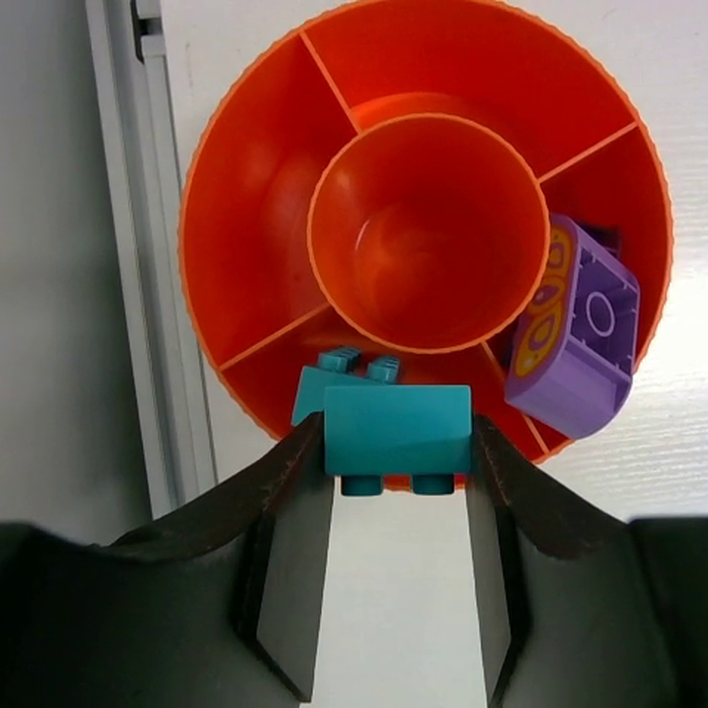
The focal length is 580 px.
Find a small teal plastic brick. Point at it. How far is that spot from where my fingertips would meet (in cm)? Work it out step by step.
Where the fingertips would meet: pixel (401, 426), depth ≈ 14.9 cm
Small teal plastic brick: pixel (384, 431), depth ≈ 12.8 cm
Forward = object depth - fingertip depth = 12.8 - 14.9 = -2.1 cm
Right of the fingertips ≈ -0.3 cm
Down from the fingertips ≈ -0.2 cm
Distance = √(forward² + right² + down²) = √((-2.1)² + (-0.3)² + (-0.2)²) = 2.1 cm
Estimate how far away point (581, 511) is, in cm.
8.2
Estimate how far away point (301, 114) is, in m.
0.199
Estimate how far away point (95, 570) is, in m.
0.043
